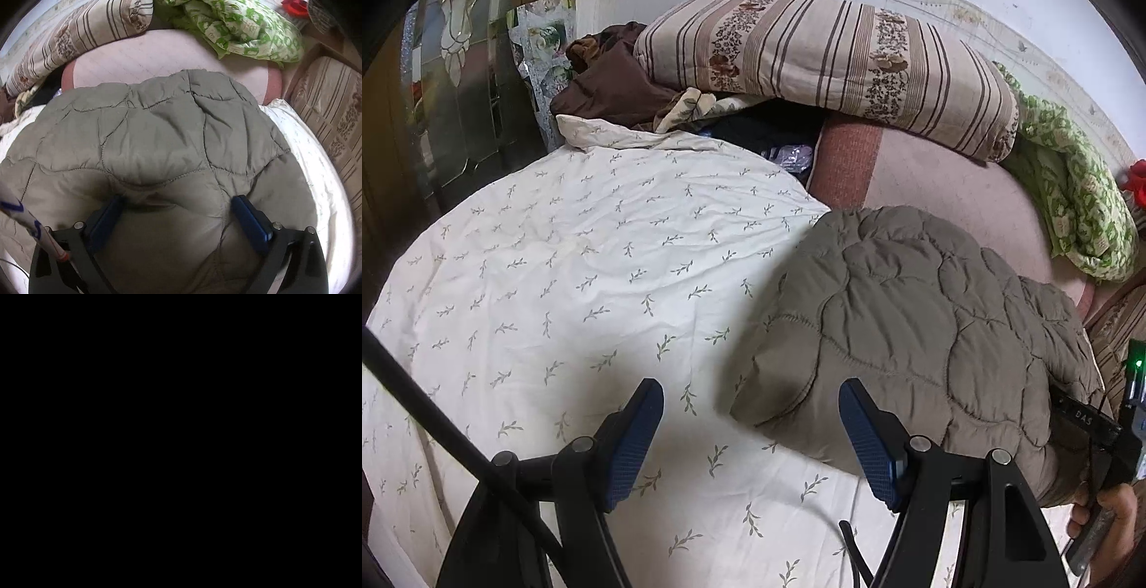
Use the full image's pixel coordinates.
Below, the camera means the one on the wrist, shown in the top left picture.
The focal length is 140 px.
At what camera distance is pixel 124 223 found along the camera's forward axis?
88 mm

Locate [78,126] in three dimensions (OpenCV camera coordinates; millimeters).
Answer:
(-100, -28, 108)

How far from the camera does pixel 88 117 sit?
0.12 meters

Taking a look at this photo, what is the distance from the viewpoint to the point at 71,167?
0.10m

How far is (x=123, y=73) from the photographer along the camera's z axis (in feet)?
1.05

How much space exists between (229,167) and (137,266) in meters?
0.10

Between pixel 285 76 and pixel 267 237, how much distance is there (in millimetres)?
592

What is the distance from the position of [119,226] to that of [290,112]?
54.5cm

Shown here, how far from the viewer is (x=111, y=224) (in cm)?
7.7

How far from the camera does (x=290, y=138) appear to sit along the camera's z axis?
0.871 ft

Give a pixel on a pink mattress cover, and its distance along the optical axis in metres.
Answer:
[158, 65], 0.320 metres

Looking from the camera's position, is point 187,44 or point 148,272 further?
point 187,44

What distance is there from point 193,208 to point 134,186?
4.9 centimetres

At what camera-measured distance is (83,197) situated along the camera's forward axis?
94 mm

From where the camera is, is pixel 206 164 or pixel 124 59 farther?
pixel 124 59

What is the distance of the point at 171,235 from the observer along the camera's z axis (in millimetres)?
80

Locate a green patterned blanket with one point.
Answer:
(244,31)

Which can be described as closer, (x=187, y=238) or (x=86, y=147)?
(x=187, y=238)

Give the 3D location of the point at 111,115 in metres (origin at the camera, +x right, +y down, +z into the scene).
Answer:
(-0.071, -0.041, 0.128)
